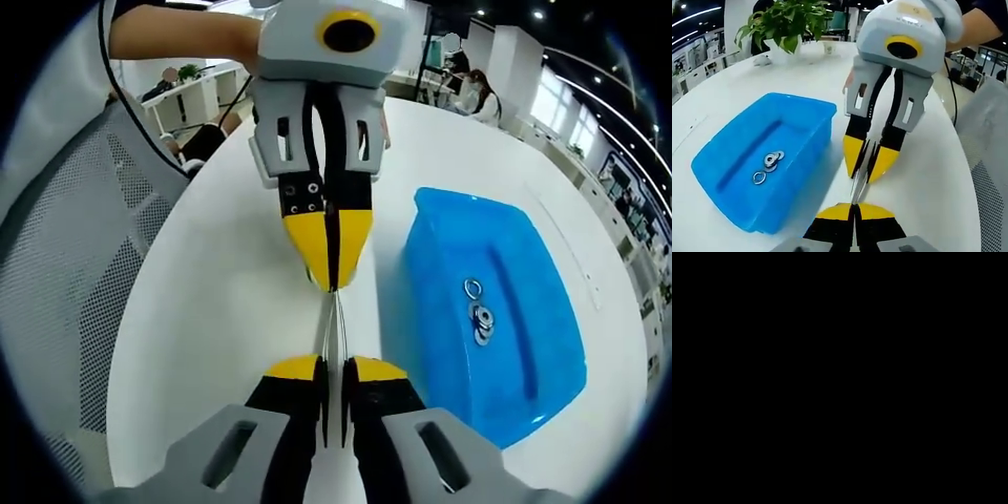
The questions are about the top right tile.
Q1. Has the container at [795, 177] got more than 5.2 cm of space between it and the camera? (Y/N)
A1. Y.

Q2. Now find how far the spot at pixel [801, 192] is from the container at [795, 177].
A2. Around 2.7 cm, point to point.

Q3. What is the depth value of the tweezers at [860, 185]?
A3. 15.1 cm from the camera.

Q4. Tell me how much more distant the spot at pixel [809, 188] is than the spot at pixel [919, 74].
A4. Around 3.0 cm deeper.

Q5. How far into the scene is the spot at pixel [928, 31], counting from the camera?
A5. Looks like 6.4 cm.

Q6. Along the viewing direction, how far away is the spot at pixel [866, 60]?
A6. 13.3 cm from the camera.

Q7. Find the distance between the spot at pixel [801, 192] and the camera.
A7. Roughly 14.2 cm.

